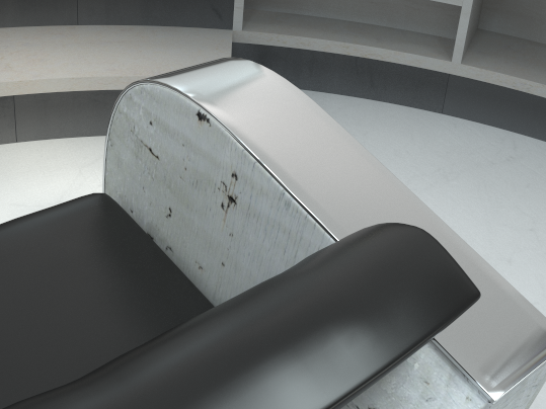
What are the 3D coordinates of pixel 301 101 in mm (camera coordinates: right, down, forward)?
(38, -139, 1211)

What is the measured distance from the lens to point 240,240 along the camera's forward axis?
119cm

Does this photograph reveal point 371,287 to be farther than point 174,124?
No

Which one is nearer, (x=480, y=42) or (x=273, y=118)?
(x=273, y=118)

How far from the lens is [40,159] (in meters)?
2.28

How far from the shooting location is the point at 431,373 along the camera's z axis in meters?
0.95

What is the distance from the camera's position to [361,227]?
3.48 ft

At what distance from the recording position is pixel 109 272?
4.09ft

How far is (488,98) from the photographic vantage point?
8.54 feet

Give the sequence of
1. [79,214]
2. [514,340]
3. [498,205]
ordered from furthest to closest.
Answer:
[498,205] > [79,214] > [514,340]

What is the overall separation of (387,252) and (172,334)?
22 centimetres

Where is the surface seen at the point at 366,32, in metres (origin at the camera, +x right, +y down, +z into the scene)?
(0.29, -0.53, 2.73)

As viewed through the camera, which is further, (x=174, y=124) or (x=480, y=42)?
(x=480, y=42)

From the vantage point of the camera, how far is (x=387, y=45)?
266 cm

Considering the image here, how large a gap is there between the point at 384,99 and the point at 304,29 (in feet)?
1.06

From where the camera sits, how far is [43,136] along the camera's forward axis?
7.74 feet

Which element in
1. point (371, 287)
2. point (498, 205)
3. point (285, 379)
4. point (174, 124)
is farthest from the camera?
point (498, 205)

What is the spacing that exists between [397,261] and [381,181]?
0.32 meters

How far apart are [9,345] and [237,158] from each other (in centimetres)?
35

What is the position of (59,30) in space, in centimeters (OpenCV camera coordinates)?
(-60, -49, 254)

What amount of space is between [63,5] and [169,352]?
6.64 feet

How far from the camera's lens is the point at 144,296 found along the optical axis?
123cm

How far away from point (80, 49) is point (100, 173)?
407 mm
